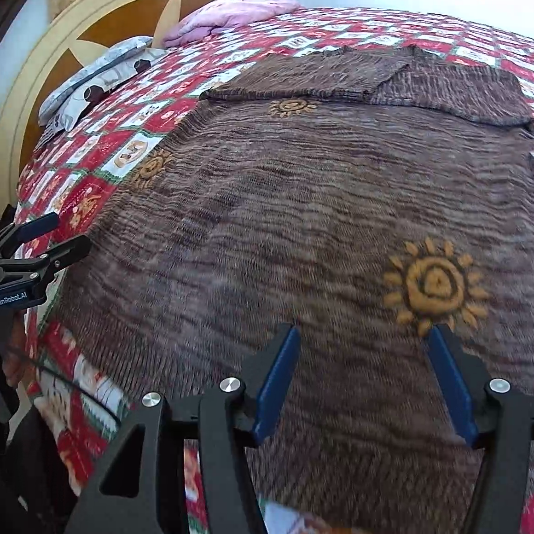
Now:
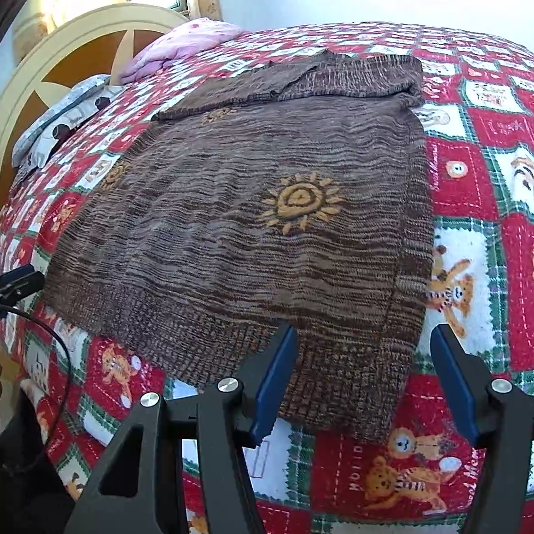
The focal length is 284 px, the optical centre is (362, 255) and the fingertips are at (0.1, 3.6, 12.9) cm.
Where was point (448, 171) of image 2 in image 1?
out of view
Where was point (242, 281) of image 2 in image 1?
[364, 394]
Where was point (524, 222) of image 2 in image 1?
out of view
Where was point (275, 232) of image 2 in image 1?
[409, 333]
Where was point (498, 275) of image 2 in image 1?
out of view
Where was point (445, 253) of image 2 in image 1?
out of view
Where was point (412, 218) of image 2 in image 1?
out of view
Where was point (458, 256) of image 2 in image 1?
out of view
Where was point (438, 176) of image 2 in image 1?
out of view
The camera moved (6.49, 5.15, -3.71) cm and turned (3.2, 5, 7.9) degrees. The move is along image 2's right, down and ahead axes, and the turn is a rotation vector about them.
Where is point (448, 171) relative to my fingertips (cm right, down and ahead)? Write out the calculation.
In image 1: out of view, so can't triangulate
Estimated depth ≈ 18.7 cm
Right of the camera ≈ 6.1 cm
Down from the camera ≈ -5.9 cm
Offset = (right, down, depth) - fingertips = (6.1, -5.9, 18.7) - (0.1, 3.6, 12.9) = (6.0, -9.5, 5.8) cm
Is that point where the fingertips would close? no
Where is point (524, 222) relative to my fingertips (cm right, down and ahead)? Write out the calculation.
In image 1: out of view, so can't triangulate
Estimated depth ≈ 15.2 cm
Right of the camera ≈ 9.9 cm
Down from the camera ≈ -2.0 cm
Offset = (right, down, depth) - fingertips = (9.9, -2.0, 15.2) - (0.1, 3.6, 12.9) = (9.8, -5.6, 2.3) cm
Is that point where the fingertips would close? no
